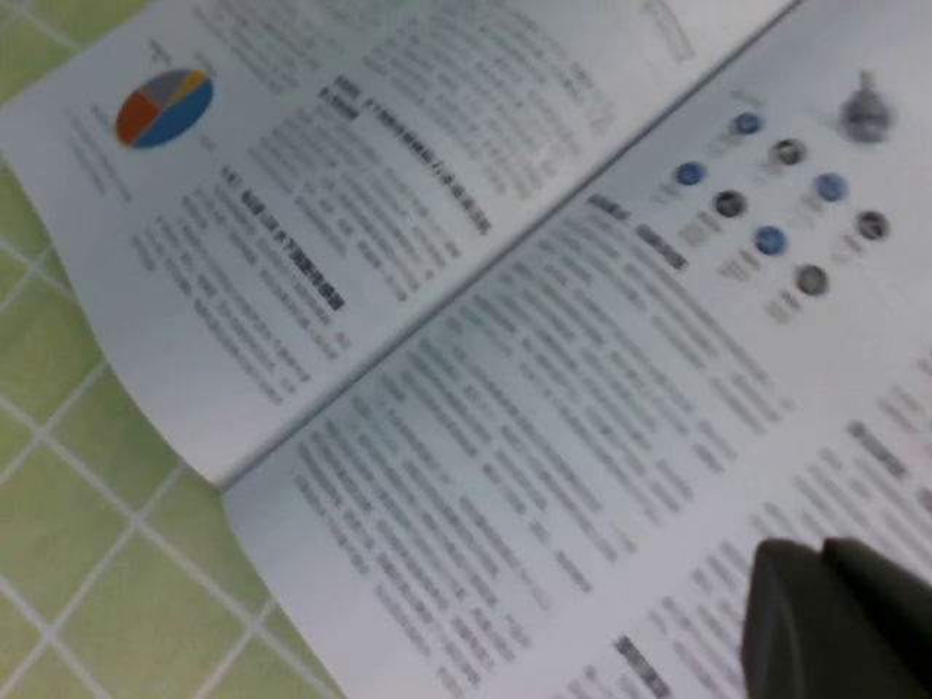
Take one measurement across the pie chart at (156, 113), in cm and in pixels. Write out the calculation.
True size ≈ 4.0 cm
Edges: (118, 139), (209, 78)
Size in the image = √((209 - 118)² + (139 - 78)²) = 110 px
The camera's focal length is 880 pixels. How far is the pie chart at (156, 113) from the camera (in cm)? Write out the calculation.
Distance = focal length · true size / size in the image = 880 · 4.0 / 110 = 32.0 cm
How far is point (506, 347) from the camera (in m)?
0.26
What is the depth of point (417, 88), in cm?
30.7
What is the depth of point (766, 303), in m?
0.25
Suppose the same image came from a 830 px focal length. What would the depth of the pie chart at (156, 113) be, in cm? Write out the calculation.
Distance = focal length · true size / size in the image = 830 · 4.0 / 110 = 30.2 cm
